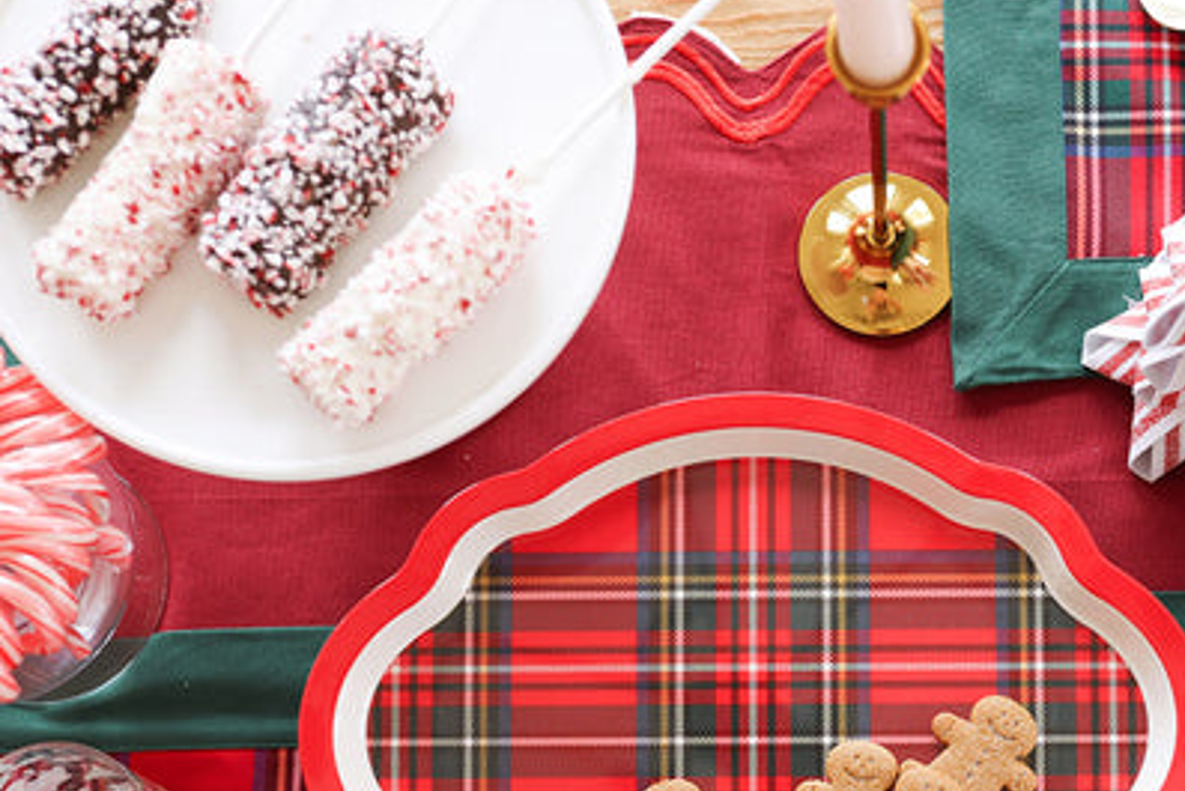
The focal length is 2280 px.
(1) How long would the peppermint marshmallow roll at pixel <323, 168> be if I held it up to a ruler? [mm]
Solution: 109 millimeters
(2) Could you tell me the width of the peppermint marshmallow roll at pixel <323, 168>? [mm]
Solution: 49 millimeters
